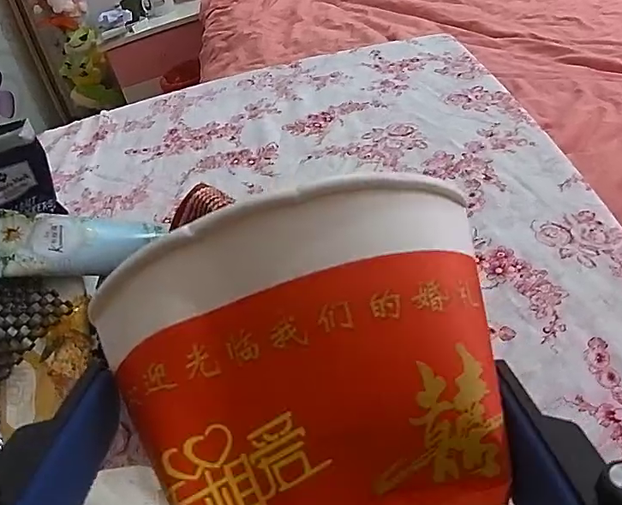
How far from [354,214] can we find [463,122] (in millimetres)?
251

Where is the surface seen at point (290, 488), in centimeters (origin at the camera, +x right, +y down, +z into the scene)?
(-0.4, 4.2, 8.7)

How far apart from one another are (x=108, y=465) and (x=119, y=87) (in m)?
2.28

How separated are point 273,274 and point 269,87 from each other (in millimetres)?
351

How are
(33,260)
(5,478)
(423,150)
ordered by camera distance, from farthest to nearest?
1. (423,150)
2. (33,260)
3. (5,478)

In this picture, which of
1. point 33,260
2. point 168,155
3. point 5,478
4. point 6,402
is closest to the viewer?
point 5,478

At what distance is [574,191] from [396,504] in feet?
0.71

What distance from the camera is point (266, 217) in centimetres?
9.5

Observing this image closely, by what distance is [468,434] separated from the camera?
8.9cm

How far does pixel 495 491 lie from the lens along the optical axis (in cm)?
8.9

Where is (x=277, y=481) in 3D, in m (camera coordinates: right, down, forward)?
(-0.006, 0.041, 0.088)

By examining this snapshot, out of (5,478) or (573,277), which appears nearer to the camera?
(5,478)

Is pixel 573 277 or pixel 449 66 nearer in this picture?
pixel 573 277

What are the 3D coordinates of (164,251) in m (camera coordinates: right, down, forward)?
(-0.028, 0.000, 0.097)

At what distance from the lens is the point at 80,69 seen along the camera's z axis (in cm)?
206.8

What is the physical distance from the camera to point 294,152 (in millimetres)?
330

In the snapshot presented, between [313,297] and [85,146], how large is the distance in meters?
0.39

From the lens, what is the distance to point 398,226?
9.6 centimetres

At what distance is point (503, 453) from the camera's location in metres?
0.09

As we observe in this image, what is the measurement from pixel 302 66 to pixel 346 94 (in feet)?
0.27

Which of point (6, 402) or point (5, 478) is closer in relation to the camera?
point (5, 478)

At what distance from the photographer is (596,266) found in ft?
0.69

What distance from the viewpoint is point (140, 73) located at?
6.289 feet
